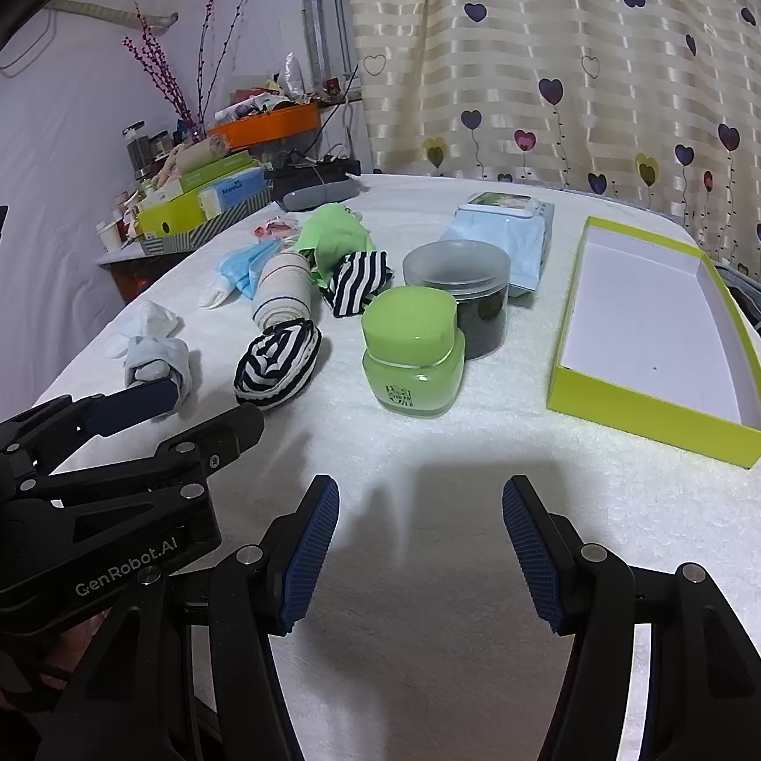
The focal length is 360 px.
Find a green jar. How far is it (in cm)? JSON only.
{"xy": [414, 357], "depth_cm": 17.6}
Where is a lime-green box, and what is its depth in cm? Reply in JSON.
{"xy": [655, 352], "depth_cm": 22.8}
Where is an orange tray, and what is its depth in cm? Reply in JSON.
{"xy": [274, 125], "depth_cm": 63.9}
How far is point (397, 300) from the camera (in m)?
0.190
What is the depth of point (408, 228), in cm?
41.4
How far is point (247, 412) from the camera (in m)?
0.140
